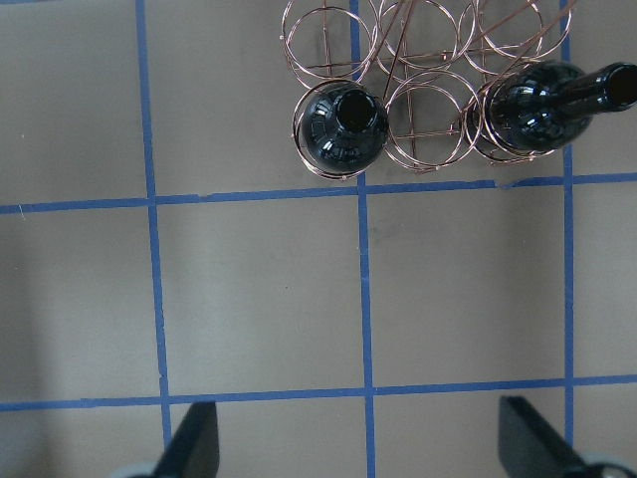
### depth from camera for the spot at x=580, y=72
roughly 35.3 centimetres

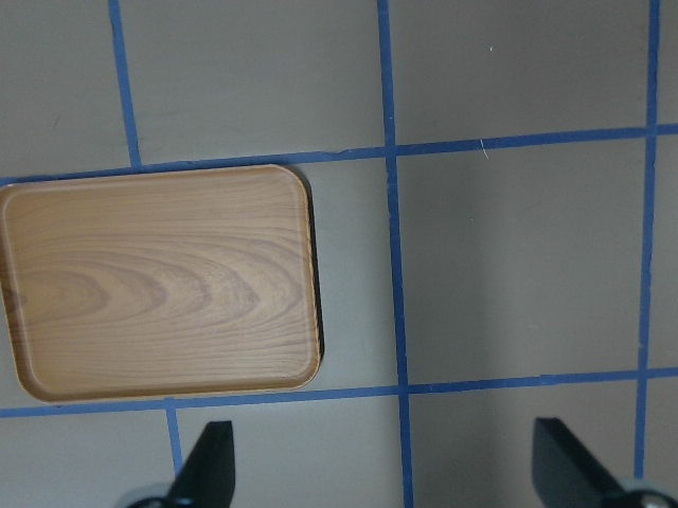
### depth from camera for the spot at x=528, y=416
roughly 50.6 centimetres

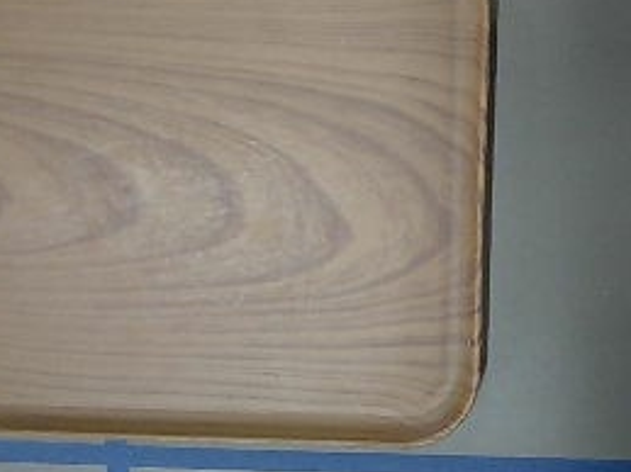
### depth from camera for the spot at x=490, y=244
roughly 48.8 centimetres

